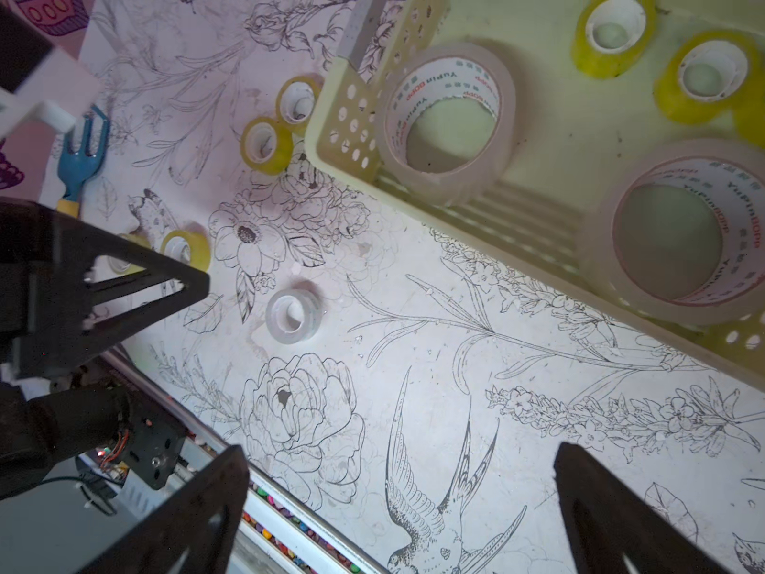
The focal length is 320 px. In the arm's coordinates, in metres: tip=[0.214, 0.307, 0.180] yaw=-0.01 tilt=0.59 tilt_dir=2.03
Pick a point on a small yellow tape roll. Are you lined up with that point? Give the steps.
Small yellow tape roll: at (266, 142)
Going straight down, the gripper lands at: (466, 362)
Offset right in the picture: about -0.187 m
Offset up in the picture: about 0.187 m
Picture right, in the arm's axes = (cos(yaw), sin(yaw)) = (cos(-0.01), sin(-0.01)) = (1.000, -0.010)
Picture up, in the arm's axes = (-sin(yaw), cos(yaw)) = (0.010, 1.000)
Move = offset right * picture right + offset up * picture up = -0.187 * (1.000, -0.010) + 0.187 * (0.010, 1.000) = (-0.185, 0.189) m
New position = tip + move = (0.214, 0.307) + (-0.185, 0.189) = (0.029, 0.496) m
Distance to move = sqrt((-0.185)^2 + 0.189^2) = 0.264 m
Lined up (within 0.02 m)? 0.264 >= 0.02, so no
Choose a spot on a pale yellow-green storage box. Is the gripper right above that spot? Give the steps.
Pale yellow-green storage box: at (588, 124)
Going straight down, the gripper lands at: (466, 362)
Offset right in the picture: about 0.089 m
Offset up in the picture: about 0.166 m
Picture right, in the arm's axes = (cos(yaw), sin(yaw)) = (cos(-0.01), sin(-0.01)) = (1.000, -0.010)
Picture up, in the arm's axes = (-sin(yaw), cos(yaw)) = (0.010, 1.000)
Move = offset right * picture right + offset up * picture up = 0.089 * (1.000, -0.010) + 0.166 * (0.010, 1.000) = (0.091, 0.165) m
New position = tip + move = (0.214, 0.307) + (0.091, 0.165) = (0.305, 0.472) m
Distance to move = sqrt(0.091^2 + 0.165^2) = 0.188 m
Lined up (within 0.02 m)? 0.188 >= 0.02, so no
